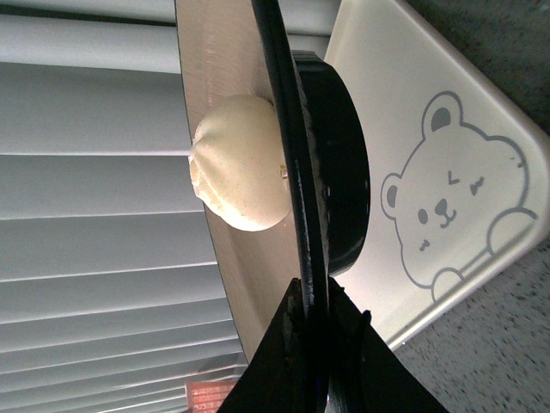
In this picture, how far from the camera is pixel (x=249, y=379), in cm? Roughly is fine.
Answer:
~6 centimetres
How distant is pixel (x=77, y=306) from pixel (x=249, y=379), in cm? Roughly is fine.
Answer:
~71 centimetres
Using depth, how far is pixel (x=76, y=292) from pixel (x=478, y=206), in cm? Roughly is fine.
Answer:
~67 centimetres
Out of pixel (x=94, y=243) and pixel (x=478, y=206), which one is the farther away?
Answer:
Pixel (x=94, y=243)
Guess how far pixel (x=76, y=234) is from the lens. Report lengths in cm. Roughly is fine.
Answer:
~54 centimetres
Distance from camera to pixel (x=233, y=75): does it exceed 43 centimetres? Reply YES or NO.
Answer:
NO
